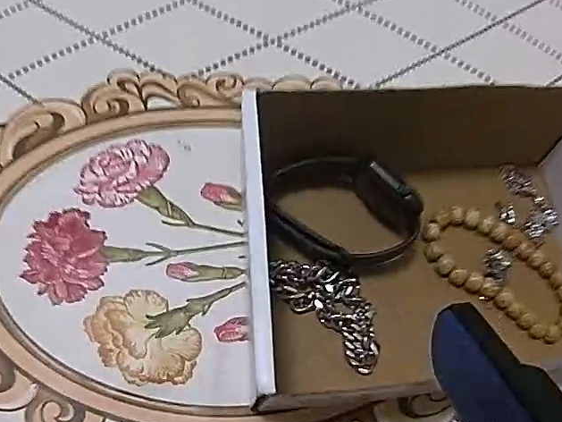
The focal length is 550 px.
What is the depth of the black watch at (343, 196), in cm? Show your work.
Real size ≈ 5.3 cm
Endpoints: (343, 156), (343, 267)
Apparent size = 267 - 156 = 111 px
Depth = focal length × real size / apparent size = 550 × 5.3 / 111 = 26.3 cm
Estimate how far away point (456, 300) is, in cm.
23.8
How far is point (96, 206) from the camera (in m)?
0.274
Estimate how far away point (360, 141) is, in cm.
24.8
